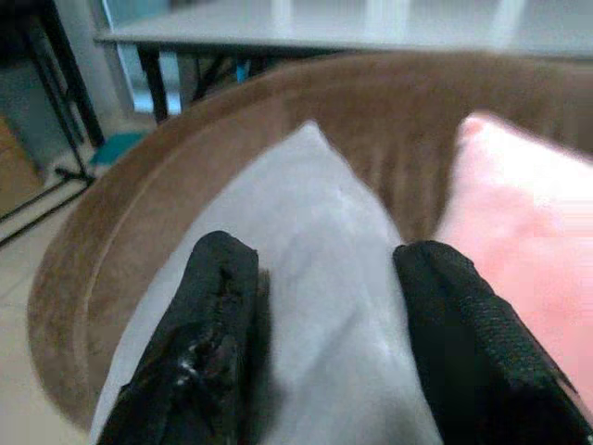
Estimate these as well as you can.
Question: How far does the spot at <73, 362> lie from the point of view of this shot in centimetres? Just the number.
Answer: 35.1

Question: Estimate the distance that separates the spot at <75, 290> and the spot at <318, 111>. Report lengths in centimetres. Just the number.
Answer: 31.6

Question: How far are the spot at <123, 209> and the spot at <73, 362> from each other in centimetres? Just the number.
Answer: 15.1

